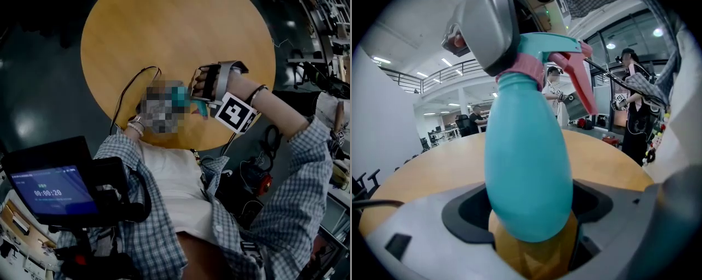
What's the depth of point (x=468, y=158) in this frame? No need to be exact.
approximately 26 centimeters
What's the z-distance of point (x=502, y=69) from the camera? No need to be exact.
approximately 5 centimeters
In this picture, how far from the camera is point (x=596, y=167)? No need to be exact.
approximately 16 centimeters
